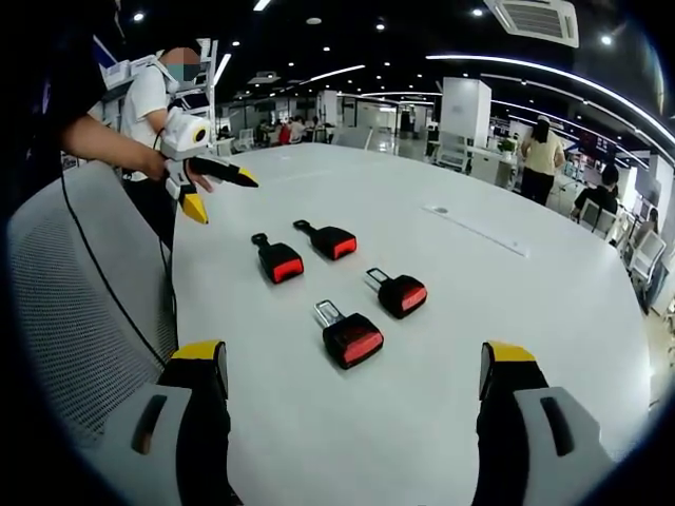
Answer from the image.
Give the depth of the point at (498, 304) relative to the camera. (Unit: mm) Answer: 275 mm.
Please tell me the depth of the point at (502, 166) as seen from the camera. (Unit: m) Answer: Its depth is about 2.567 m.
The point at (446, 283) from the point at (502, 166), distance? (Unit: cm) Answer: Estimated: 341.5 cm.
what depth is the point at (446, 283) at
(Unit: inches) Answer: 12.6 in.
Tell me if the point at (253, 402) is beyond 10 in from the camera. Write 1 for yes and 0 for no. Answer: 0
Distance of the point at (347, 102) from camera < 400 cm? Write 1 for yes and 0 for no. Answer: 0
